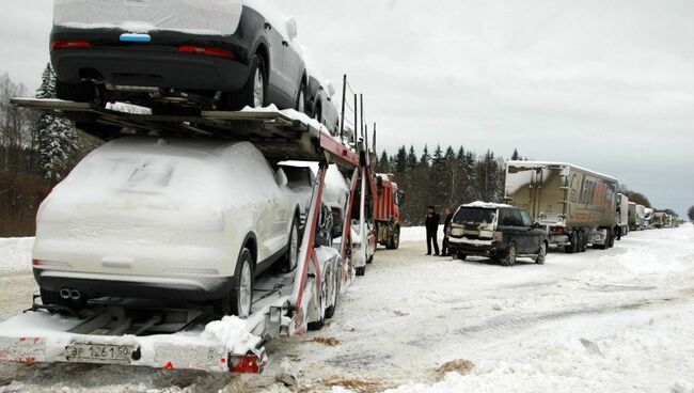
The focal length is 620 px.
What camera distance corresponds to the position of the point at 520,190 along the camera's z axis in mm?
23781

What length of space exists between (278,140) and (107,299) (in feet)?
7.77

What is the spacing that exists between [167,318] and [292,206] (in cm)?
214

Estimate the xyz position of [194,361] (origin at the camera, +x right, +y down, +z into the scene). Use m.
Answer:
(-1.09, 1.18, 4.43)

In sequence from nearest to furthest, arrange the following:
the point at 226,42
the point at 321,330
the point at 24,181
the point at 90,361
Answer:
the point at 90,361
the point at 226,42
the point at 321,330
the point at 24,181

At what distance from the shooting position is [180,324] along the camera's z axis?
549 centimetres

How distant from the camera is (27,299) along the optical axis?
9352mm

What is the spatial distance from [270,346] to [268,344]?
0.35ft

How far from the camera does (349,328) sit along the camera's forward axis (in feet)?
26.2

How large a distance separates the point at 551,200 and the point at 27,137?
166ft

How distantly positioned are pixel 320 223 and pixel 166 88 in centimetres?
312

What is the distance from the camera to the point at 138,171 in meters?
5.20

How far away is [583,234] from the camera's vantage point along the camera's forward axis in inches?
1037

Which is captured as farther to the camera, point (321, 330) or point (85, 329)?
point (321, 330)

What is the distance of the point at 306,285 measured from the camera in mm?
6785

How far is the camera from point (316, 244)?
8.05 meters

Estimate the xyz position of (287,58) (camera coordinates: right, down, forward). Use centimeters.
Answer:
(-72, -169, 757)

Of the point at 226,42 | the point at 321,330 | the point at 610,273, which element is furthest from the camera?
the point at 610,273

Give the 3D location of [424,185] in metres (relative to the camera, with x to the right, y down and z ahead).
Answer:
(9.62, -1.39, 76.94)

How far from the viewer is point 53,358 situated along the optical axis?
4531 mm

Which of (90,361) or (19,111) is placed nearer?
(90,361)

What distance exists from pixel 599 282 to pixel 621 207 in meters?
28.5

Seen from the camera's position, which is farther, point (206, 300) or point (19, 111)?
point (19, 111)
